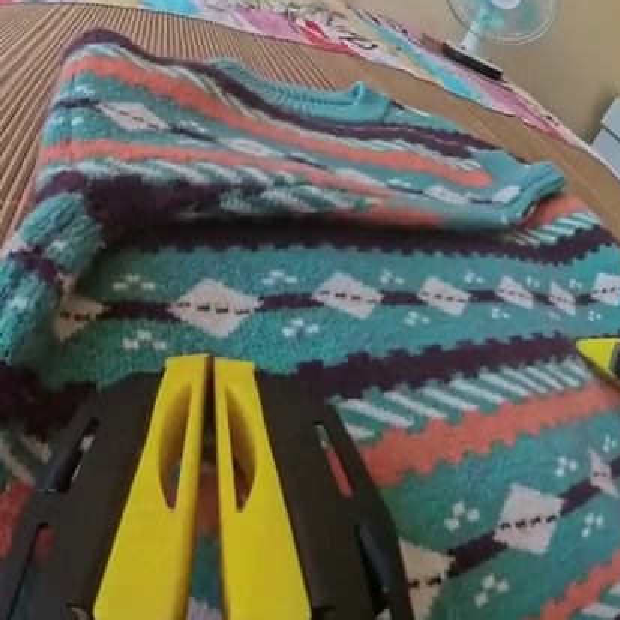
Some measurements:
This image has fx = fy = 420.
the spot at pixel column 404, row 367/the spot at pixel column 293, row 126 closer to camera: spot at pixel column 404, row 367
farther from lens, the spot at pixel column 257, row 204 or the spot at pixel column 484, row 174: spot at pixel column 484, row 174
the spot at pixel column 5, row 451 camera range (cm): 13.1
the spot at pixel column 343, row 194 distance from viewpoint (cm): 31.2
